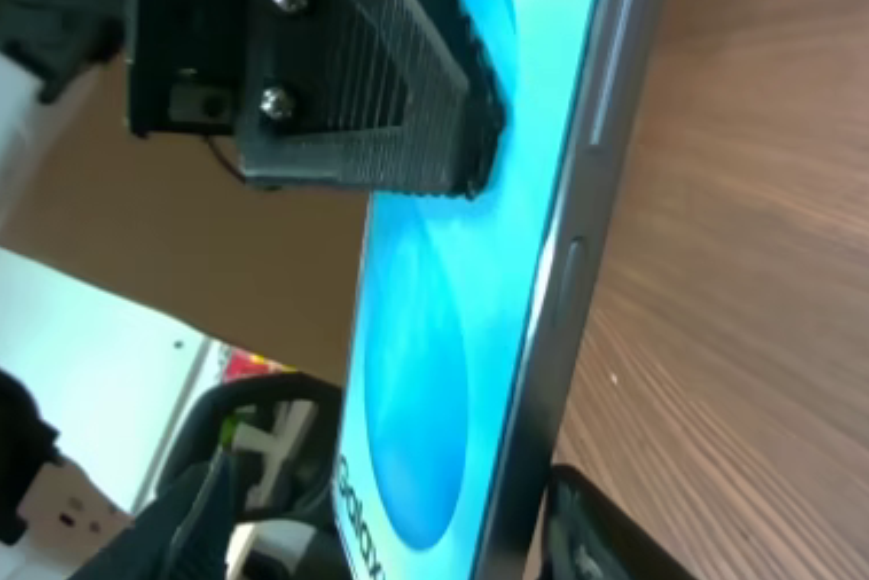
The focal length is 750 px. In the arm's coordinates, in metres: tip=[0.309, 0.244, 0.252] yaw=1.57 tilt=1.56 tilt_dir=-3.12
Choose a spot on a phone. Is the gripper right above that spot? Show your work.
Phone: at (448, 386)
Spot straight below the gripper: (505, 543)
Error right in the image ≈ 0.004 m
Error up in the image ≈ 0.024 m
Image right, in the arm's axes = (cos(yaw), sin(yaw)) = (cos(1.57), sin(1.57)) = (0.001, 1.000)
Image up, in the arm's axes = (-sin(yaw), cos(yaw)) = (-1.000, 0.001)
Move = error right × image right + error up × image up = 0.004 × (0.001, 1.000) + 0.024 × (-1.000, 0.001) = (-0.024, 0.004) m
Goal = tip + move = (0.309, 0.244) + (-0.024, 0.004) = (0.285, 0.248) m
Distance to move = √((-0.024)² + 0.004²) = 0.024 m
Lined up (within 0.02 m)? 0.024 ≥ 0.02, so no
